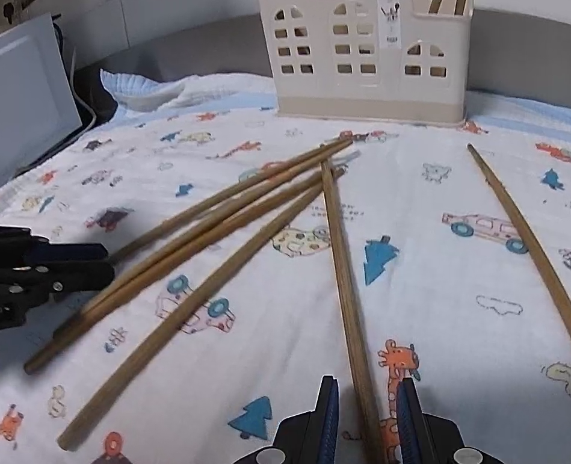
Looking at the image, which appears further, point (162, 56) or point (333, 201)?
point (162, 56)

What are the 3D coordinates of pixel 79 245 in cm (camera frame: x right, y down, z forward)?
(-13.9, 0.3, 22.2)

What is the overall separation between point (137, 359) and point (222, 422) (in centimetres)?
5.7

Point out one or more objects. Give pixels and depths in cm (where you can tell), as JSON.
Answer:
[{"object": "cream utensil holder", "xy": [369, 49], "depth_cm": 29.2}, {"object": "cartoon-print cloth", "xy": [485, 272], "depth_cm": 16.1}, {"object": "white appliance", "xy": [12, 85]}]

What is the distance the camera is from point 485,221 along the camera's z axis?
191mm

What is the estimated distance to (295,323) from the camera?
6.27 inches

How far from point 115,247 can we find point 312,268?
148mm

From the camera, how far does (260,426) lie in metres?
0.123

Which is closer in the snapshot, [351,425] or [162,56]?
[351,425]

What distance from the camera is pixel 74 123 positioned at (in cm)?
58.3

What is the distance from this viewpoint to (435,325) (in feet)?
0.469

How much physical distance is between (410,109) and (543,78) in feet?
0.566

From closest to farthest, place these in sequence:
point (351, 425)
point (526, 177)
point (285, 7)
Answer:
point (351, 425)
point (526, 177)
point (285, 7)

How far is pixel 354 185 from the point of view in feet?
0.789

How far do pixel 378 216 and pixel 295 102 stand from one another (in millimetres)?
204

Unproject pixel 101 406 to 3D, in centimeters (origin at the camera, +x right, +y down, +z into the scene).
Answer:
(-9.0, 7.4, 14.3)

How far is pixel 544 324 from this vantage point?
0.423ft

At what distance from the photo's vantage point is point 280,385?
0.447 ft
